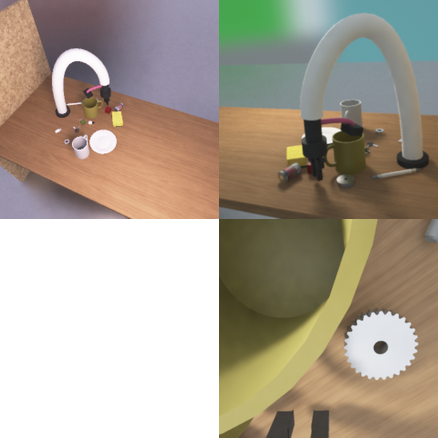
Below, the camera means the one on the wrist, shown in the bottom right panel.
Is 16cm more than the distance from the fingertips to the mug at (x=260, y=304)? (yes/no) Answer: yes
